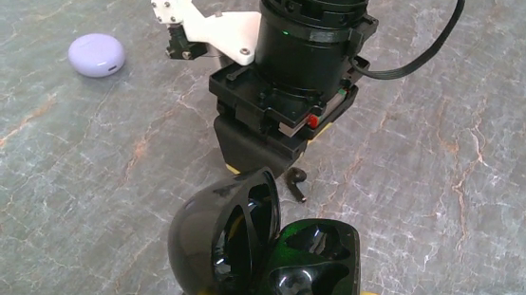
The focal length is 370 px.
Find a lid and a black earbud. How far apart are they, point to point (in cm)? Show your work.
Lid: pixel (224, 229), depth ≈ 7.1 cm
Black earbud: pixel (296, 176), depth ≈ 31.3 cm
Gap across the image ≈ 1.6 cm
Depth gap = 31.3 - 7.1 = 24.2 cm
Distance = √(gap across the image² + depth gap²) = √(1.6² + 24.2²) = 24.3 cm
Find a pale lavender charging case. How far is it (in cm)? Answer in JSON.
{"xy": [96, 54], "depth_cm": 34.6}
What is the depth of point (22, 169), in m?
0.29
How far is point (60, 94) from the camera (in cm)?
34.0
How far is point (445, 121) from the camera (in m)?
0.38
